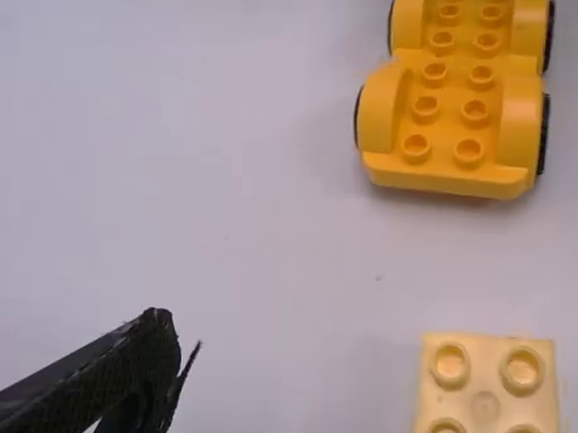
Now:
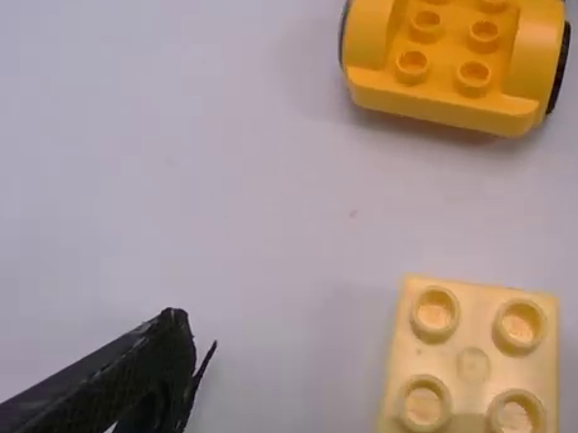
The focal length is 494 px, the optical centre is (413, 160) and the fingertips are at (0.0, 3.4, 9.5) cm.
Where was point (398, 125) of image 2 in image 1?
[409, 197]
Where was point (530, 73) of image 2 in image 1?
[517, 145]
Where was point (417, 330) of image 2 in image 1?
[437, 380]
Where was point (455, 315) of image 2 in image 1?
[466, 364]
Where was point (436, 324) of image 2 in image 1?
[451, 373]
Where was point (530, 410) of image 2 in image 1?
out of view
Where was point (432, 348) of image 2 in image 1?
[450, 394]
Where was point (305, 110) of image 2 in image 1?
[328, 189]
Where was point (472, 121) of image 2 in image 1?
[473, 190]
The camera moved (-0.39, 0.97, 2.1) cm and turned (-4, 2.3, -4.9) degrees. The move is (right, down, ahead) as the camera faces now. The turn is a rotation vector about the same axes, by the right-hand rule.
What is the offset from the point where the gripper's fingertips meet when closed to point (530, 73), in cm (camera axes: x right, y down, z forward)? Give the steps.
Same point in image 1: (517, 145)
Lens distortion: small
Without the rotation = (517, 145) rotated by (4, -2.3, 4.9) degrees = (499, 119)
Parallax in y = 119 - 73 = 46 px
Pixels from centre = 119 - 160 = -41 px
Depth = (focal length * move down - pixels from centre * move ahead) / parallax = (494 * 0.97 - (-41) * 2.1) / 46 = (479.18 - (-86.1)) / 46 = 565.28 / 46 = 12.3 cm
Right of the camera = (x - centre x) * depth / focal length = (530 - 413) * 12.3 / 494 = 2.9 cm
Down from the camera = (y - centre y) * depth / focal length = (73 - 160) * 12.3 / 494 = -2.2 cm
Offset = (right, down, depth) - fingertips = (2.9, -2.2, 12.3) - (0.0, 3.4, 9.5) = (2.9, -5.6, 2.8) cm
Is that point where the fingertips would close? no
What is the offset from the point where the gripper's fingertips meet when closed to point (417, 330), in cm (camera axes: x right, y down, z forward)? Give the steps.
Same point in image 1: (437, 380)
Lens distortion: small
Without the rotation = (437, 380) rotated by (4, -2.3, 4.9) degrees = (400, 340)
Parallax in x = 400 - 417 = -17 px
Pixels from centre = 400 - 413 = -13 px
Depth = (focal length * move right - pixels from centre * move ahead) / parallax = (494 * (-0.39) - (-13) * 2.1) / (-17) = (-192.66 - (-27.3)) / (-17) = -165.36 / (-17) = 9.7 cm
Right of the camera = (x - centre x) * depth / focal length = (417 - 413) * 9.7 / 494 = 0.1 cm
Down from the camera = (y - centre y) * depth / focal length = (330 - 160) * 9.7 / 494 = 3.3 cm
Offset = (right, down, depth) - fingertips = (0.1, 3.3, 9.7) - (0.0, 3.4, 9.5) = (0.1, -0.1, 0.2) cm
Is that point where the fingertips would close? yes
